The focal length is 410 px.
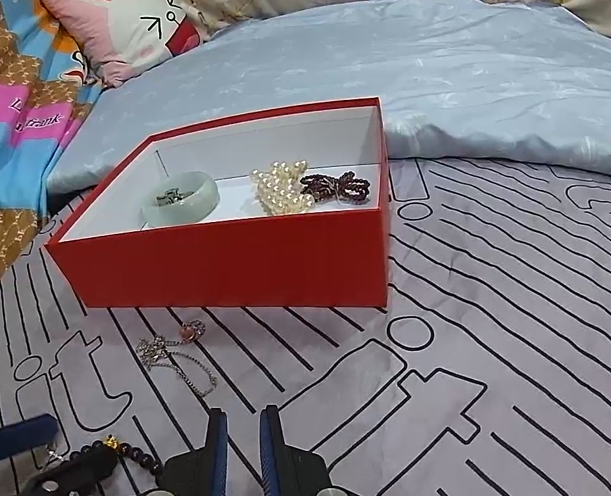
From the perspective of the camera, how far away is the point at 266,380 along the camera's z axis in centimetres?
20.6

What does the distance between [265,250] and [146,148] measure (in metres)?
0.236

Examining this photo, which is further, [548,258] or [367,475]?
[548,258]

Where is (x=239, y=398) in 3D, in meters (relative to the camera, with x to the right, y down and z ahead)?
(-0.033, 0.078, 0.199)

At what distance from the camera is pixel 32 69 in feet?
2.032

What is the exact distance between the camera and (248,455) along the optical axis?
173 millimetres

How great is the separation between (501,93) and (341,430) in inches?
15.59

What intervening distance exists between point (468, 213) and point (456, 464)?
18.7 cm

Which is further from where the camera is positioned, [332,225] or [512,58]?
[512,58]

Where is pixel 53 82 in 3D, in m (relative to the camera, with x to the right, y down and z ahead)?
(-0.486, -0.366, 0.669)

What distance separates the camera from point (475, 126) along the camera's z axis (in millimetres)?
338

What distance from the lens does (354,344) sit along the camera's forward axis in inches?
8.42

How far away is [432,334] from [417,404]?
4.3 cm

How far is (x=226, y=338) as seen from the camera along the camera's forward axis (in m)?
0.233

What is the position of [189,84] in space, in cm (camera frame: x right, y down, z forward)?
(-18.2, -28.1, 62.8)

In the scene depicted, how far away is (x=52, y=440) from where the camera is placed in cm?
19.0

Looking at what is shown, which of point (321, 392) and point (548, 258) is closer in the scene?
point (321, 392)

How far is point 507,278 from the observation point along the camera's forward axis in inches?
9.10

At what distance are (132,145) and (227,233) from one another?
1.010 ft

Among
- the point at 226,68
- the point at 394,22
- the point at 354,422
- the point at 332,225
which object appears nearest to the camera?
the point at 354,422

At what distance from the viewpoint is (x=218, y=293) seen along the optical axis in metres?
0.247

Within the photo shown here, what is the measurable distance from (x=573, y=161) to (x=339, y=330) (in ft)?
0.913

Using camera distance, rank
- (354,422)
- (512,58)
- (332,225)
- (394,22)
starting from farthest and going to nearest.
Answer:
(394,22) > (512,58) > (332,225) > (354,422)
